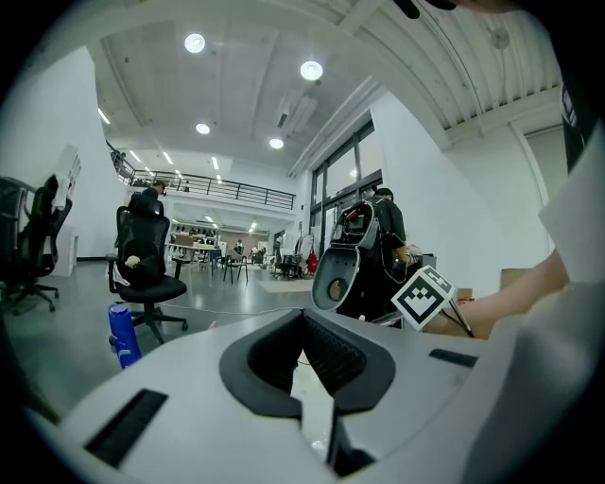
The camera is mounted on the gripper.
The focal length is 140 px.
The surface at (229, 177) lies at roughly 5.84 m from the camera.
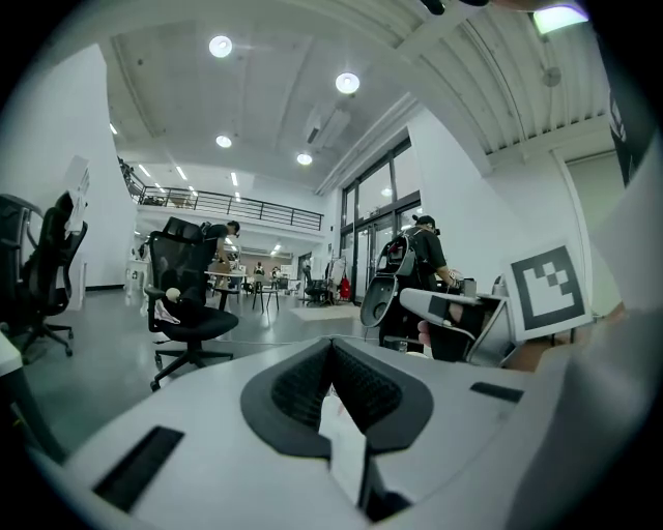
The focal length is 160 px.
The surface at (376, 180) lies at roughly 4.55 m from the camera.
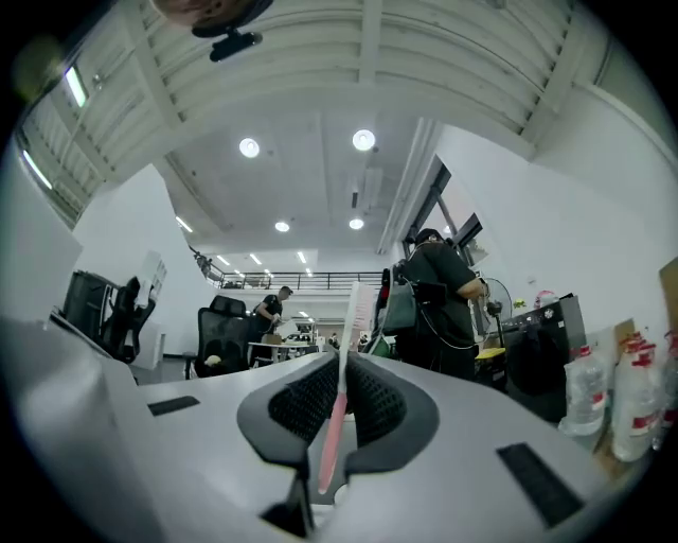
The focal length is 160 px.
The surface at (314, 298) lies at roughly 6.33 m from the camera.
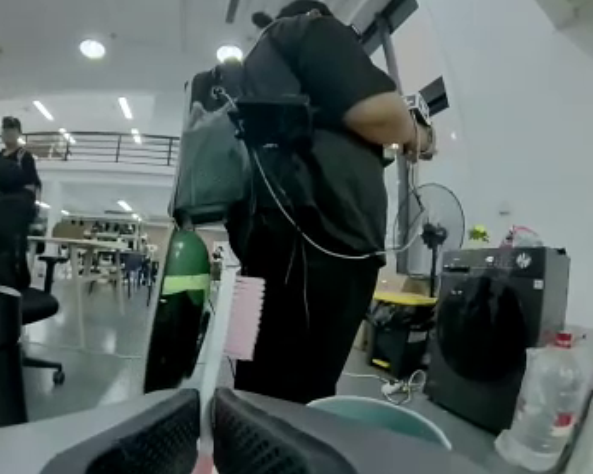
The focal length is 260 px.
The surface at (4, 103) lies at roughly 3.72 m from the camera.
